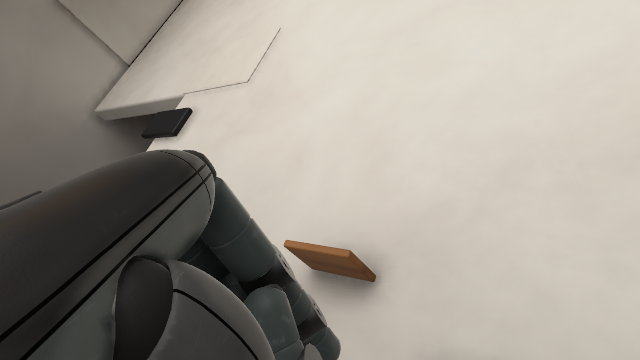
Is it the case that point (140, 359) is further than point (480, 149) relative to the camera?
No

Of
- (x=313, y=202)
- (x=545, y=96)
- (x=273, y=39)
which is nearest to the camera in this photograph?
(x=545, y=96)

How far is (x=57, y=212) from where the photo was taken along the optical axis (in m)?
0.078

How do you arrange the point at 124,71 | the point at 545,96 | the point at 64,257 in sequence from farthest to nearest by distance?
the point at 124,71 → the point at 545,96 → the point at 64,257

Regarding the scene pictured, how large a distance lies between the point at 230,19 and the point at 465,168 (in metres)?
1.077

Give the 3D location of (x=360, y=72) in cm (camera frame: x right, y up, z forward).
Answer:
(7.7, 20.4, 75.8)

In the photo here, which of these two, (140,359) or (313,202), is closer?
(140,359)

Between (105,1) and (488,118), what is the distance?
1600mm

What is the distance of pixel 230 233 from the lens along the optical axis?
0.150m

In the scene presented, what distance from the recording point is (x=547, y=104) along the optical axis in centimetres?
50.4

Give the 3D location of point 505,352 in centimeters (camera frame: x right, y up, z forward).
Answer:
(17.3, -16.1, 37.3)

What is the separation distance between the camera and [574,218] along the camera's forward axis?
40.9cm

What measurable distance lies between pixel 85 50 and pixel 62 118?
279mm

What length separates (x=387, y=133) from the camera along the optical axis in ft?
2.047

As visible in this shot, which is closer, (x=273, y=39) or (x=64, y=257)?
(x=64, y=257)

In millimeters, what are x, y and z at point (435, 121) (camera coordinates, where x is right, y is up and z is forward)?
(169, 86, 586)

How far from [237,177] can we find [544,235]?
1.742 ft

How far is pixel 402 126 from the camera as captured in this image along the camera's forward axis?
2.020ft

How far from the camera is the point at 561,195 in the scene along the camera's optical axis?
0.430 metres

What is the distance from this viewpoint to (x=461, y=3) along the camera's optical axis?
719 mm

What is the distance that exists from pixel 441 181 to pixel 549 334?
215 millimetres

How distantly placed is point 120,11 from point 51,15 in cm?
25.1

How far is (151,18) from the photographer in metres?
1.710
